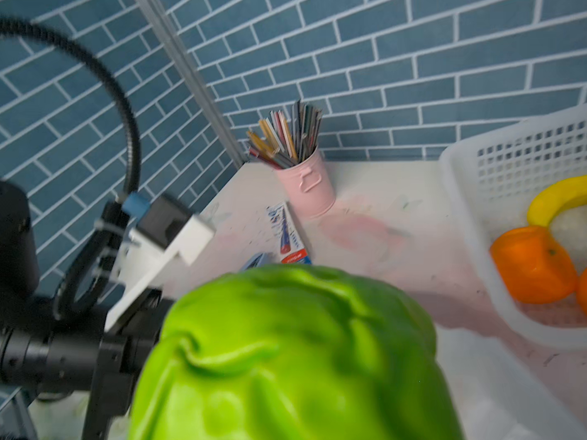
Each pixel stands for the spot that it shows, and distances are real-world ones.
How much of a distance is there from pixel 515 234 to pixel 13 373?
1.449ft

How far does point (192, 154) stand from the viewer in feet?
2.639

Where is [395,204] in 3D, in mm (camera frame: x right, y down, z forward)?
(184, -25, 504)

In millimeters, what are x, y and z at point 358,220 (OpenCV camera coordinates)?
(119, 2, 515)

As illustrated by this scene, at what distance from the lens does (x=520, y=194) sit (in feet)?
1.266

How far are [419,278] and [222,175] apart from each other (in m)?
0.673

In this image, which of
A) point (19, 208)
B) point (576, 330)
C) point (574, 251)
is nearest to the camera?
point (19, 208)

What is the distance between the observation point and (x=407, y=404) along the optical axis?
0.197ft

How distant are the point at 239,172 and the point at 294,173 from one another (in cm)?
38.2

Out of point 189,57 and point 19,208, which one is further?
point 189,57

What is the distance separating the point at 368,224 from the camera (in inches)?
19.63

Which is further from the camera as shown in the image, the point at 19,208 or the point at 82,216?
the point at 82,216

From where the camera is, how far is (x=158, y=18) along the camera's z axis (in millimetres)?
679

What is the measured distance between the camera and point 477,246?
0.275 meters

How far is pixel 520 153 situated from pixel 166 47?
781 mm

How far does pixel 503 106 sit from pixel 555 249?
264mm

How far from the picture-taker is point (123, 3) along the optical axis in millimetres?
641

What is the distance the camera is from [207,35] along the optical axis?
0.666m

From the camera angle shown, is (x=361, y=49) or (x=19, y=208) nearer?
(x=19, y=208)

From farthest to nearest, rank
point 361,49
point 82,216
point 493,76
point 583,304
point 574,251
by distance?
point 82,216 → point 361,49 → point 493,76 → point 574,251 → point 583,304

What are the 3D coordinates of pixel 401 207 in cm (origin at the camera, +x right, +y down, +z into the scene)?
(19.1, -2.0, 49.4)

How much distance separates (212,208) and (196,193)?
10.6 cm

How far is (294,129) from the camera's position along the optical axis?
0.536 meters
